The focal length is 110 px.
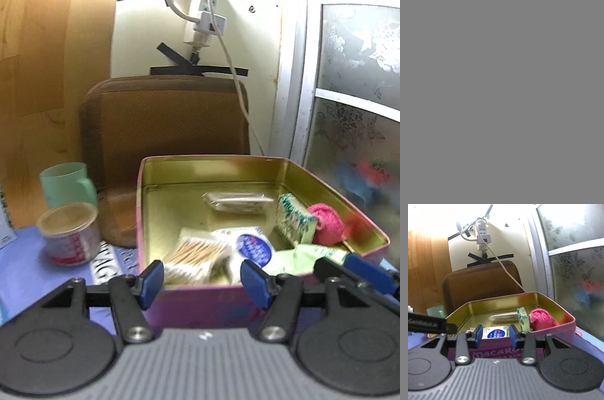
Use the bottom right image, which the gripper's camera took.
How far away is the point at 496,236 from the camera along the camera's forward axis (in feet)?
1.610

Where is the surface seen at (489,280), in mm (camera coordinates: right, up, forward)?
(-71, 94, 490)

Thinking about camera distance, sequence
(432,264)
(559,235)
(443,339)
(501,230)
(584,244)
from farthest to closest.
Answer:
(501,230)
(432,264)
(559,235)
(584,244)
(443,339)

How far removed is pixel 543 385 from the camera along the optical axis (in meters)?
0.038

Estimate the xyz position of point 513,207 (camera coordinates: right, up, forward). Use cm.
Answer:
(5.7, 54.3, 47.4)

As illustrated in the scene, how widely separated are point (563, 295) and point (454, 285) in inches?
19.55

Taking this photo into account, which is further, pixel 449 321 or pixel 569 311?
pixel 569 311

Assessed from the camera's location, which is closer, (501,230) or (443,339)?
(443,339)

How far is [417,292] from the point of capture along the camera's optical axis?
0.429m

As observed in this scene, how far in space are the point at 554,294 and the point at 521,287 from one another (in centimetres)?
17.4

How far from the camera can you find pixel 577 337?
21.4 centimetres

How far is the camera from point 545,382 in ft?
0.130

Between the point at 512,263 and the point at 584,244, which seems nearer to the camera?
the point at 584,244

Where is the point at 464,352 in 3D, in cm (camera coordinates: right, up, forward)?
(-2.6, -3.2, 6.2)

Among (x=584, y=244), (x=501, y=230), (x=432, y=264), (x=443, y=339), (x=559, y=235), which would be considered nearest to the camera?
(x=443, y=339)

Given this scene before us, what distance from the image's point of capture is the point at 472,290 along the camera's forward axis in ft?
1.561

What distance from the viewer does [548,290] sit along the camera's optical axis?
1.811 feet

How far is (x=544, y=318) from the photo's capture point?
249mm

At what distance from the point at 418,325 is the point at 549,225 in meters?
0.570

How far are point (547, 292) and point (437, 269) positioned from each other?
0.560m

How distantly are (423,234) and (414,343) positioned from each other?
0.514m

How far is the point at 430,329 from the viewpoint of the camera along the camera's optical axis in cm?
10.2

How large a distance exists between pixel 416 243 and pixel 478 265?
359 mm
